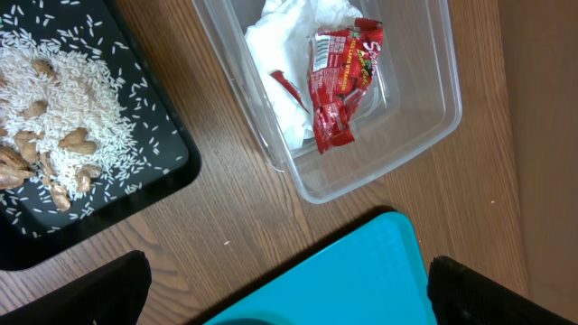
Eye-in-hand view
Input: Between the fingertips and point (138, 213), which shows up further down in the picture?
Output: The fingertips
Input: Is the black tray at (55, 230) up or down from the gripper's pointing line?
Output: Down
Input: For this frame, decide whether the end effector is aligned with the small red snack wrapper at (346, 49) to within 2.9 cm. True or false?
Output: False
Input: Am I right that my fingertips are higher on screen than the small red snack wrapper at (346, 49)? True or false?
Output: False
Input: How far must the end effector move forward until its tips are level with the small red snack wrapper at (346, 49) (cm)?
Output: 21.6 cm
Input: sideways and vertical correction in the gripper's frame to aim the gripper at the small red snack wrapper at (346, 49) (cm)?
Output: 5.1 cm right and 4.9 cm up
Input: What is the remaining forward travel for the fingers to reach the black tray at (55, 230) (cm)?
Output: 14.7 cm
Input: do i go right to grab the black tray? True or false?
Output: False
